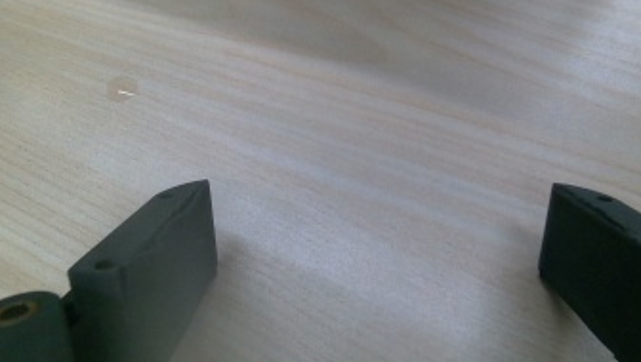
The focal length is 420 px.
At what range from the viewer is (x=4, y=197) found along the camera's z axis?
120 millimetres

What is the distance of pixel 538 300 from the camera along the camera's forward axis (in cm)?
10.0

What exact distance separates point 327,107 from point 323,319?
6.5 centimetres

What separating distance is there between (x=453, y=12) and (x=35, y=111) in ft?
0.478

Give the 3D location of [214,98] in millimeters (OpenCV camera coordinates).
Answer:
(-34, -27, 135)

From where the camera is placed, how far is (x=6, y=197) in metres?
0.120

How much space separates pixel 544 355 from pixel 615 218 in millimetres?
42

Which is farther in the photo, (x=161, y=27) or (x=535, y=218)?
(x=161, y=27)

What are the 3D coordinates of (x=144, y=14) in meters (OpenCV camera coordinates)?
(-0.064, -0.061, 0.155)

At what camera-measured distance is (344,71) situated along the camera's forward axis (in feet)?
0.455

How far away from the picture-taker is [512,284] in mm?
102

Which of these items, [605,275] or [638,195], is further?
[638,195]

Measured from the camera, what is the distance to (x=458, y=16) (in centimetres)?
15.0

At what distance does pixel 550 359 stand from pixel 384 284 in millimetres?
42

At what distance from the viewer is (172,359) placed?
0.098m

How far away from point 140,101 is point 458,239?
106 mm

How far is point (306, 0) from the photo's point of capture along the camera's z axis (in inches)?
6.14

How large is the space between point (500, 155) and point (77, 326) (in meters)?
0.111

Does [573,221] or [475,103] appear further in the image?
[475,103]

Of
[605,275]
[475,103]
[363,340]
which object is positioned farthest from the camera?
[475,103]

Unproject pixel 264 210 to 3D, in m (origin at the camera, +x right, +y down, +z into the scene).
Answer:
(-0.015, 0.008, 0.115)

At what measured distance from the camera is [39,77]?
5.56 inches

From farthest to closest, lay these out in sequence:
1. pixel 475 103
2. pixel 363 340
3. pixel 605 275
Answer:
1. pixel 475 103
2. pixel 363 340
3. pixel 605 275
